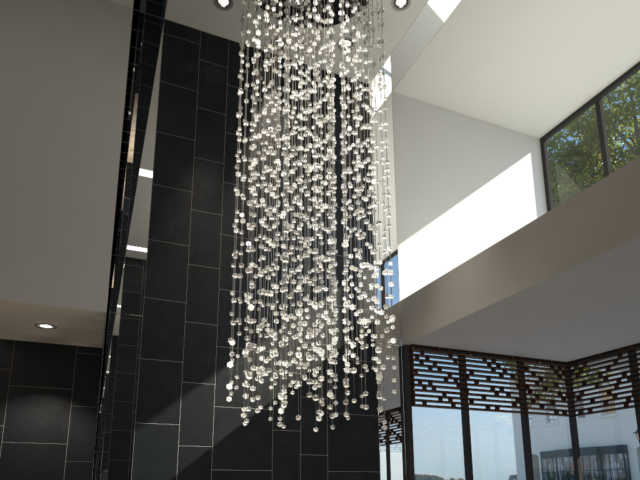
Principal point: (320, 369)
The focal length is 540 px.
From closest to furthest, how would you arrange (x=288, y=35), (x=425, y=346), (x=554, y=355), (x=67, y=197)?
(x=288, y=35) → (x=67, y=197) → (x=425, y=346) → (x=554, y=355)

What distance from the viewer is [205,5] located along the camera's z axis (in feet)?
17.3

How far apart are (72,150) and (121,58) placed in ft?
3.73

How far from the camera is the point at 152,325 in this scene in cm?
476

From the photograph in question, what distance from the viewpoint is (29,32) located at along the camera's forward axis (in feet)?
16.0

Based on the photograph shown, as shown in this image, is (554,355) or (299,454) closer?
(299,454)

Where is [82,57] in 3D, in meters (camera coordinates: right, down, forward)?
(-2.20, -2.89, 5.01)

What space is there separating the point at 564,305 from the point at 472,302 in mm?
738

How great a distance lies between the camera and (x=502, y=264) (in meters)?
4.38

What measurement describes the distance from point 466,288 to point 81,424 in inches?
159

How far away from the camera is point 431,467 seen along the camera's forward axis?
558cm

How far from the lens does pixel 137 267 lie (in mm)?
4809

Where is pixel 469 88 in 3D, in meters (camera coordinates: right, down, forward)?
(1.76, -3.33, 6.38)

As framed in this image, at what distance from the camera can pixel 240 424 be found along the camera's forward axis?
4883 millimetres

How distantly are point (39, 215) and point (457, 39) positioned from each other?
4549mm

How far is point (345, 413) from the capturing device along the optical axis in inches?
152

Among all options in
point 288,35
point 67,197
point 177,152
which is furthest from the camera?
point 177,152

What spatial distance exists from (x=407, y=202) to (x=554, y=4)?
7.49 ft

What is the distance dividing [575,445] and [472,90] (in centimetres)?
438

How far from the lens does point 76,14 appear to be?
5067 millimetres

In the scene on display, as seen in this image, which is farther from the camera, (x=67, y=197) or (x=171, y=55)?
(x=171, y=55)

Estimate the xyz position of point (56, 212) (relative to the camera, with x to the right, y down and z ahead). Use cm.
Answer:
(-227, -135, 463)

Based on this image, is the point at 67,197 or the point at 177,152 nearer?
the point at 67,197
